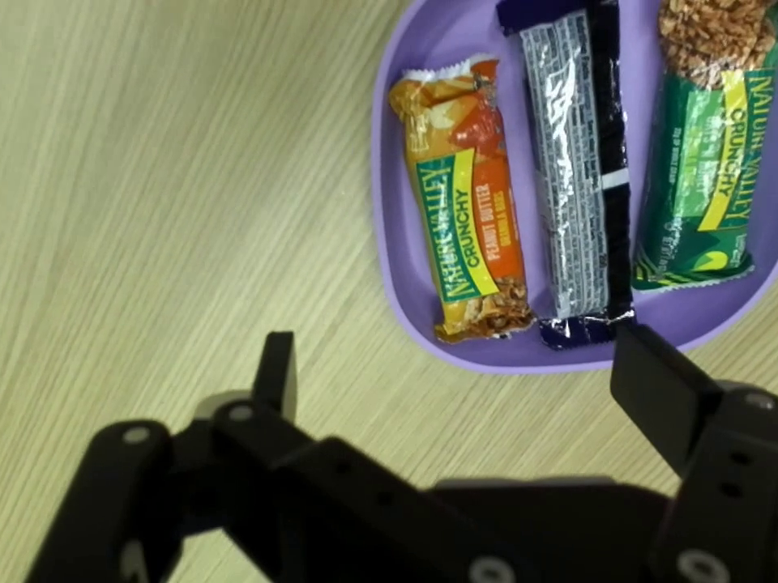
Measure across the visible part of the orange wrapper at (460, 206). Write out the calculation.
Real size ≈ 12.5 cm
Edges: (441, 69), (480, 337)
Apparent size = sqrt((480 - 441)^2 + (337 - 69)^2) = 271 px
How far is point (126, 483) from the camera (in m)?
0.092
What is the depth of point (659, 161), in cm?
25.9
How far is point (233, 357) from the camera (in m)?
0.309
